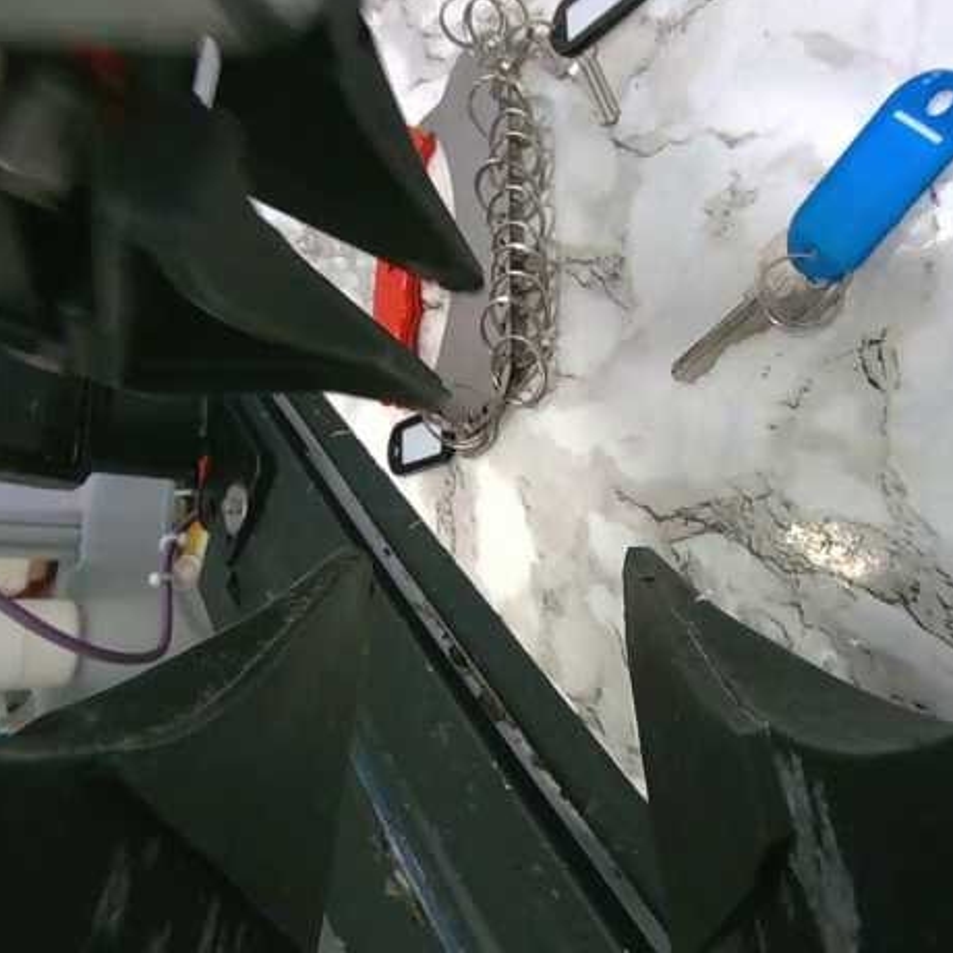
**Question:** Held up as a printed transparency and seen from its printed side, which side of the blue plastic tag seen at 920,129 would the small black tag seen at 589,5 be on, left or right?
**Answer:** Left

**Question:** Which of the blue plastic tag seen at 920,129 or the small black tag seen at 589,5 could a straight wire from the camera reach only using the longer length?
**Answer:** The small black tag

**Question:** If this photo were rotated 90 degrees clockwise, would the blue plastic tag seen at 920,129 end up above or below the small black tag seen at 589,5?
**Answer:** Below

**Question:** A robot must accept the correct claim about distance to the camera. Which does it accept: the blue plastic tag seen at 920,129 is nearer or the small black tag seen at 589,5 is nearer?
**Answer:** The blue plastic tag is nearer

